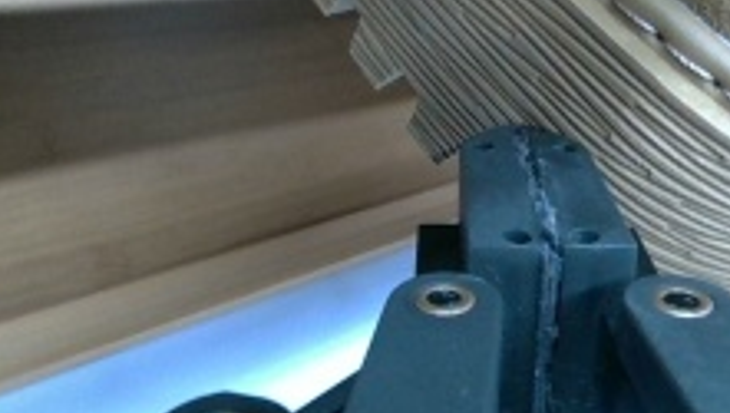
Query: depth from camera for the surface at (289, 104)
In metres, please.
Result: It's about 0.364 m away.
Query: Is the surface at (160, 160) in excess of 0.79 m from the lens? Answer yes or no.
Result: No.
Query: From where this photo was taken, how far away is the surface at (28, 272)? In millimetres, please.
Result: It's roughly 273 mm from the lens.
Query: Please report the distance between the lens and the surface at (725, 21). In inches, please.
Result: Approximately 4.0 in.
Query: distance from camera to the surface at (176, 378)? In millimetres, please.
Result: Roughly 276 mm.
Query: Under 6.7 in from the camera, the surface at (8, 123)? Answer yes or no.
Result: No.
